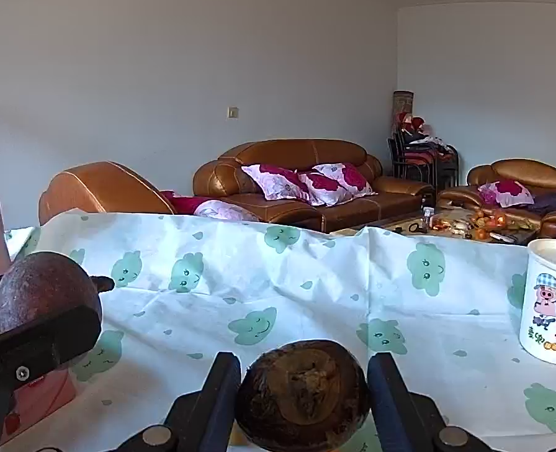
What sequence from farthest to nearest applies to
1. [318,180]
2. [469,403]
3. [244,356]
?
[318,180], [244,356], [469,403]

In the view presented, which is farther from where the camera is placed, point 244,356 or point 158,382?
point 244,356

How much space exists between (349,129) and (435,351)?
3894 millimetres

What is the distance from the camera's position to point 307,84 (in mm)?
3508

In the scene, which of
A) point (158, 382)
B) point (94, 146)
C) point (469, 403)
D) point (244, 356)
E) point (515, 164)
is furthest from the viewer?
point (515, 164)

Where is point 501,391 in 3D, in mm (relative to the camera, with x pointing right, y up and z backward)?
(171, -124, -235)

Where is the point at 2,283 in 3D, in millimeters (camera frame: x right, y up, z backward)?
(-112, -20, -123)

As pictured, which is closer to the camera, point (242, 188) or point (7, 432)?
point (7, 432)

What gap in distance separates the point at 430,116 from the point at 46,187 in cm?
408.6

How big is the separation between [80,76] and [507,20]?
4254 mm

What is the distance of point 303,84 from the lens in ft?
11.384

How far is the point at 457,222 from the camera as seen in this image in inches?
78.94

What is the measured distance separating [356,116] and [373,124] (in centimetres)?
32.7

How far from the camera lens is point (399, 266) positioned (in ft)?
1.318

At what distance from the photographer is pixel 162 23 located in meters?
2.449

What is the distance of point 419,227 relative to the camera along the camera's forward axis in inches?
75.10

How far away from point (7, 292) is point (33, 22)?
8.672ft

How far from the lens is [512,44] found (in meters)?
3.335

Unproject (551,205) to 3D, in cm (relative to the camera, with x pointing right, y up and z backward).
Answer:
(237.4, 24.5, -271.3)

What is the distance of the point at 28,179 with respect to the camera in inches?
80.10

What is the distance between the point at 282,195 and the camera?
2536 mm

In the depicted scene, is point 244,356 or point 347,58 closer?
point 244,356

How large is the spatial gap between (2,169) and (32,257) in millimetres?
2426
